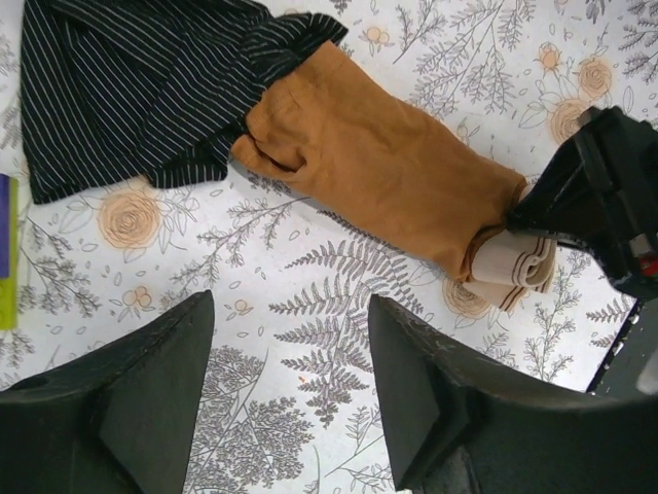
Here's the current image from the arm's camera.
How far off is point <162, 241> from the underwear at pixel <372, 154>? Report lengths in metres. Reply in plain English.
The distance from the underwear at pixel <372, 154> to point <162, 241> is 0.147 metres.

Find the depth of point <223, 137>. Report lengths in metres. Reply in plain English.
Point <223, 137> appears at a camera distance of 0.285 metres.

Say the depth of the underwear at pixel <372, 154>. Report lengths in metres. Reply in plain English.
The camera is separated from the underwear at pixel <372, 154> by 0.282 metres.

